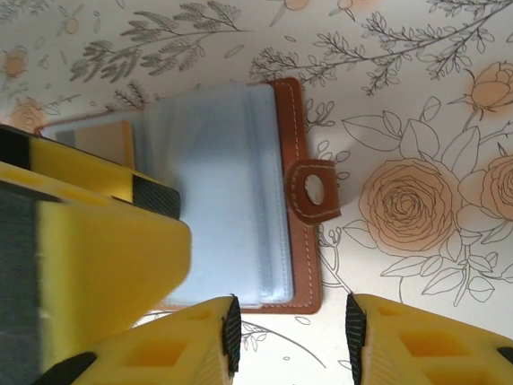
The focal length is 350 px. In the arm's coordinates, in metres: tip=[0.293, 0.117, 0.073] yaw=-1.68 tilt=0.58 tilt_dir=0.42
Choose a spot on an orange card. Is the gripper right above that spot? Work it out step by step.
Orange card: at (94, 135)
Where the gripper would land: (336, 266)
Error right in the picture ≈ -0.127 m
Error up in the picture ≈ 0.066 m
Picture right, in the arm's axes = (cos(yaw), sin(yaw)) = (cos(-1.68), sin(-1.68)) = (-0.109, -0.994)
Picture up, in the arm's axes = (-sin(yaw), cos(yaw)) = (0.994, -0.109)
Move = error right * picture right + error up * picture up = -0.127 * (-0.109, -0.994) + 0.066 * (0.994, -0.109) = (0.079, 0.119) m
New position = tip + move = (0.293, 0.117) + (0.079, 0.119) = (0.372, 0.236) m
Length of the move = sqrt(0.079^2 + 0.119^2) = 0.143 m
Lined up (within 0.02 m)? 0.143 >= 0.02, so no
